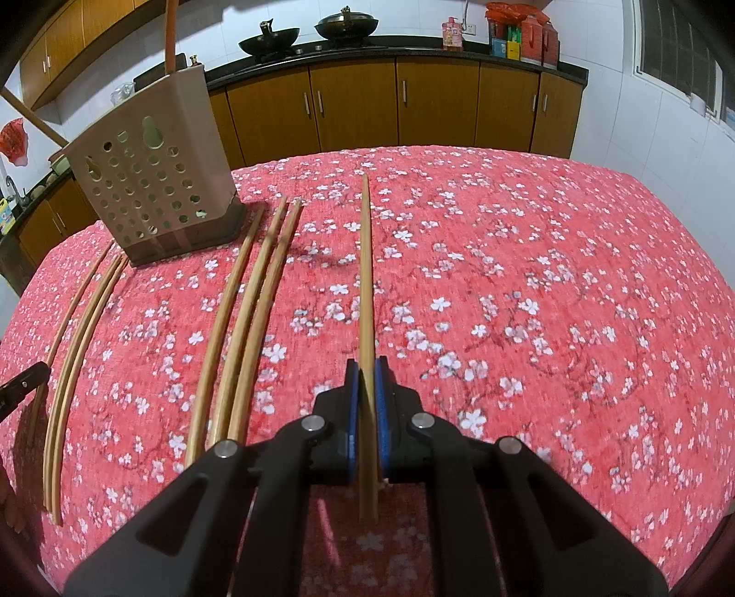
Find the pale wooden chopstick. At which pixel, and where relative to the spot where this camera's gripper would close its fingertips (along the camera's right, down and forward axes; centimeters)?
(366, 275), offset (-0.1, -5.1, 4.1)

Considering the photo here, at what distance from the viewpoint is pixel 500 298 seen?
154mm

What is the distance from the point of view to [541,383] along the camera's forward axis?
0.118 metres

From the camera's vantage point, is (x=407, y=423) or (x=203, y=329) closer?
(x=407, y=423)

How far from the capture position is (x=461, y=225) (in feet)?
0.664

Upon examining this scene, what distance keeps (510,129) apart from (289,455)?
1682 mm

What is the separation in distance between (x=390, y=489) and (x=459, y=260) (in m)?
0.141

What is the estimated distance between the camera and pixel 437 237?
194mm

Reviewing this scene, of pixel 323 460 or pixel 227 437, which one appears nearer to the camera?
pixel 323 460

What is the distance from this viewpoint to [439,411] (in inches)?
4.57

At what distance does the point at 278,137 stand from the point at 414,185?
1177 mm

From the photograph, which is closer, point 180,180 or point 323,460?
point 323,460

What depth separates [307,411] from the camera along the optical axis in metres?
0.120

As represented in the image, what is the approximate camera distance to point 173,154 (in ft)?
0.467

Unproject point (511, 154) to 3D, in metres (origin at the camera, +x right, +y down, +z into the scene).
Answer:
(0.194, -0.194, 0.306)

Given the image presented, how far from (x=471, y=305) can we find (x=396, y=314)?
1.70 inches

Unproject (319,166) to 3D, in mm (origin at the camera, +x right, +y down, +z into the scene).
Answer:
(-51, -148, 285)

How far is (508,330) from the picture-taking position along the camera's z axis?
13.9cm
